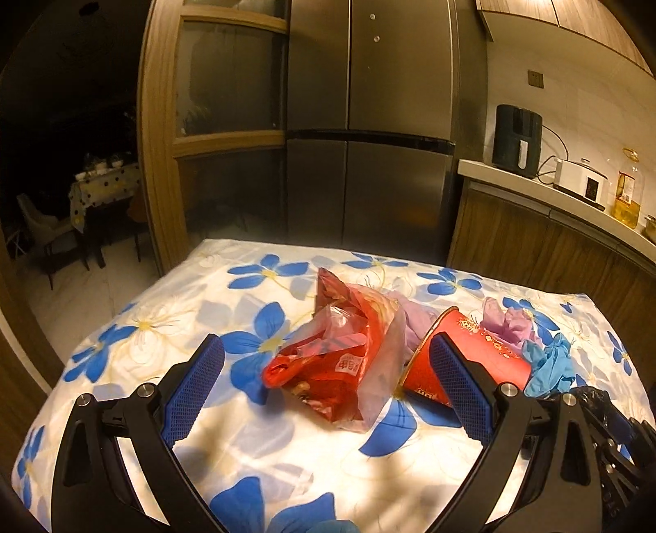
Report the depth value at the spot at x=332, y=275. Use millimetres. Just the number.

175

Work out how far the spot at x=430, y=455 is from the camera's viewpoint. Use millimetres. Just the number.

126

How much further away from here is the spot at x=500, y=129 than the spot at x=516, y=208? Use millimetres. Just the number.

144

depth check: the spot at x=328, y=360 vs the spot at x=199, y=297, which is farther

spot at x=199, y=297

